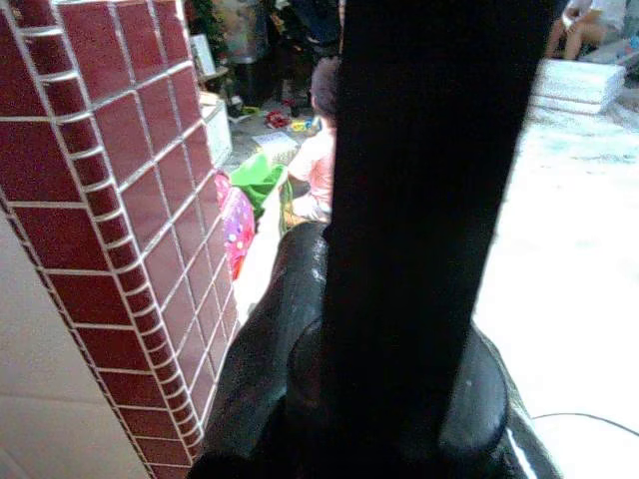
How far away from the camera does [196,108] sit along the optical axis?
372 mm

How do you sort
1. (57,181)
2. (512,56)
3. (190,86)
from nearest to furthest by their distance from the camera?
(512,56) → (57,181) → (190,86)

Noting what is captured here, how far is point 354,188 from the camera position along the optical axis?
5.2 cm

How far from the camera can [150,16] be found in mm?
286

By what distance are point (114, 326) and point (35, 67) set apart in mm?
184

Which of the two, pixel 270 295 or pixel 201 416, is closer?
pixel 270 295

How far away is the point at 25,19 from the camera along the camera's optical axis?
19.2 centimetres

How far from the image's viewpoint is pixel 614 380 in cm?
95.8

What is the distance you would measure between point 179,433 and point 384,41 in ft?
1.396

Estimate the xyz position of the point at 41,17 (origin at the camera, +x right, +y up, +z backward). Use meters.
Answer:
(-0.134, 0.106, -0.196)

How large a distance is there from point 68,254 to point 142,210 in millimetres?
55

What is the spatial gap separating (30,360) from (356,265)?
408mm

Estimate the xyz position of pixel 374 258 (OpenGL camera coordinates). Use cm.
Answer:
(0.7, -0.3, -5.3)

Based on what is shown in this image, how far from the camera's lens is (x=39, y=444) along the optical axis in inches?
17.78

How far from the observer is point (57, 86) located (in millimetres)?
210

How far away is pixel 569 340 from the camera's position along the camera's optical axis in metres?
1.055

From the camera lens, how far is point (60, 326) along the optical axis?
0.318 meters

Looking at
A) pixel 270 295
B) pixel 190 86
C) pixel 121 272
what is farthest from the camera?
pixel 190 86

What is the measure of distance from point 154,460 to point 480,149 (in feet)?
1.610

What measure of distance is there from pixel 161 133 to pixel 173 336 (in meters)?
0.164

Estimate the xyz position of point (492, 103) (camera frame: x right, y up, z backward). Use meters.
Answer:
(0.020, 0.016, -0.047)

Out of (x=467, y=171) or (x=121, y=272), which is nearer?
(x=467, y=171)

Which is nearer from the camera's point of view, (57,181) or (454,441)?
(454,441)
